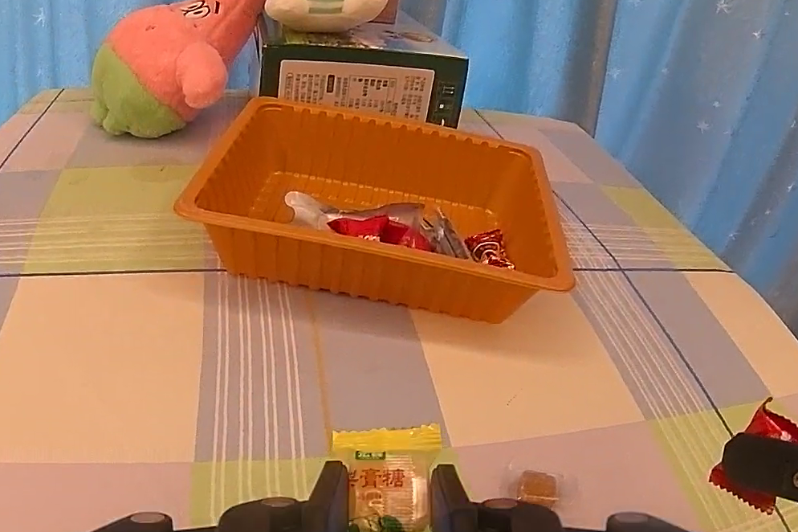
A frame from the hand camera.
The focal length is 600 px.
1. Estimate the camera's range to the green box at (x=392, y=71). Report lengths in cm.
54.4 cm
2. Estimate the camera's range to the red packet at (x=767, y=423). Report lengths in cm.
18.2 cm
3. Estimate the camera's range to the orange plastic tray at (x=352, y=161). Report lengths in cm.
54.2 cm
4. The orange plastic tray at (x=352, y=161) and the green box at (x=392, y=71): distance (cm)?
10.2 cm
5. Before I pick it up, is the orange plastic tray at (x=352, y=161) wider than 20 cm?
yes
